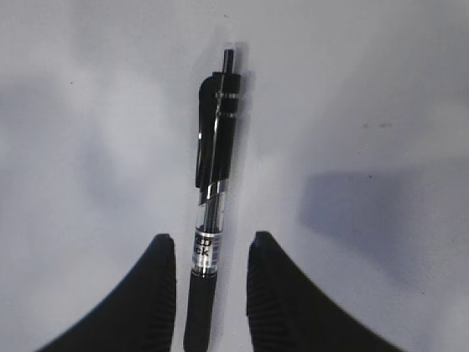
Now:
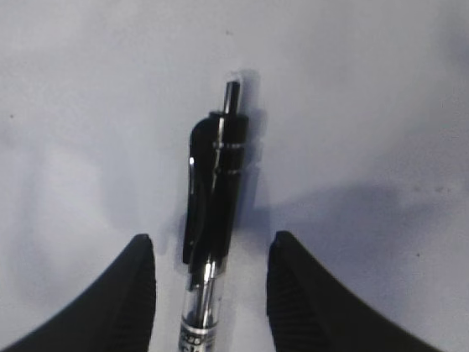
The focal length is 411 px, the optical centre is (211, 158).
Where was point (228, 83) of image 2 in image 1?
[225, 50]
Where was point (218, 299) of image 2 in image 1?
[222, 213]
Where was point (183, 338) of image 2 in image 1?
[196, 243]
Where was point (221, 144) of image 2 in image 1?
[222, 94]
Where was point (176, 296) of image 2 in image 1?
[191, 216]
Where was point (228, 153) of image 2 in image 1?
[226, 101]
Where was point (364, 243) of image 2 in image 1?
[329, 168]
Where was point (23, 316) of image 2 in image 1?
[78, 236]
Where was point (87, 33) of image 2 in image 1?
[125, 20]
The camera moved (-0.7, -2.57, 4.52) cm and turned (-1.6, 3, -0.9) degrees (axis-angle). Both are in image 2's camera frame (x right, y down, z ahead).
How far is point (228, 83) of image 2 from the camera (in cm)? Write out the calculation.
Same point in image 1: (225, 50)
Lens distortion: small
Without the rotation = (225, 50) rotated by (1.6, -3, 0.9) degrees = (205, 38)
Parallax in y = 38 − 83 = -45 px
Pixels from centre = 38 − 158 = -120 px
Depth = (focal length × move down − pixels from centre × move ahead) ÷ parallax = (411 × (-2.57) − (-120) × 4.52) ÷ (-45) = (-1056.27 − (-542.4)) ÷ (-45) = -513.87 ÷ (-45) = 11.4 cm
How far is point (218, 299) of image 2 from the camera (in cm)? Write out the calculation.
Same point in image 1: (222, 213)
Lens distortion: small
Without the rotation = (222, 213) rotated by (1.6, -3, 0.9) degrees = (200, 201)
Parallax in y = 201 − 299 = -98 px
Pixels from centre = 201 − 158 = 43 px
Depth = (focal length × move down − pixels from centre × move ahead) ÷ parallax = (411 × (-2.57) − 43 × 4.52) ÷ (-98) = (-1056.27 − 194.36) ÷ (-98) = -1250.63 ÷ (-98) = 12.8 cm
